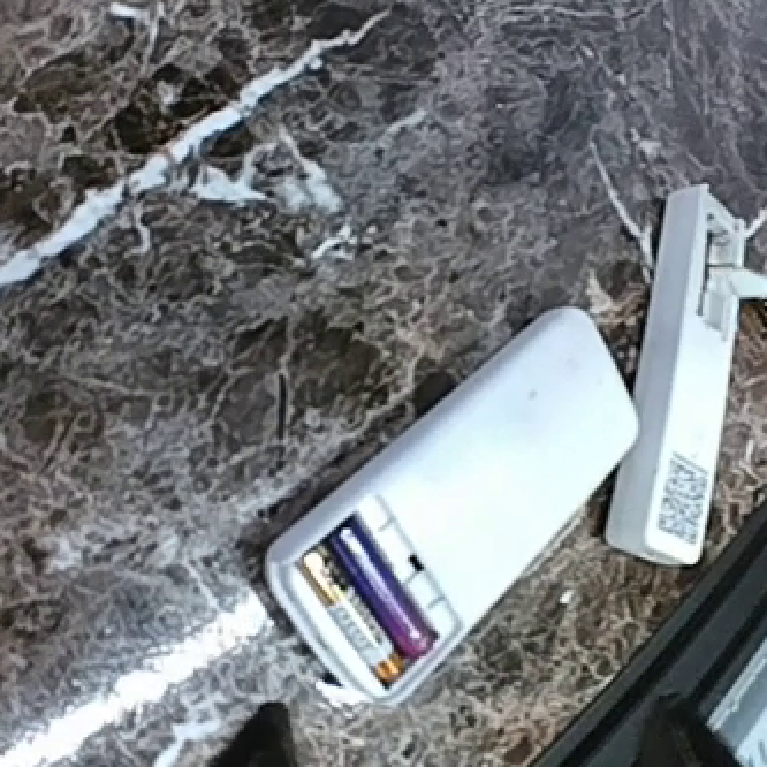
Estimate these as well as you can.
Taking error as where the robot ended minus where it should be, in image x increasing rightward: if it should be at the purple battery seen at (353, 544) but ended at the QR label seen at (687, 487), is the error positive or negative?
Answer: positive
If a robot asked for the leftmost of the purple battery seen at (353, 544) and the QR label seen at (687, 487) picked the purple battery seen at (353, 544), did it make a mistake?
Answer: no
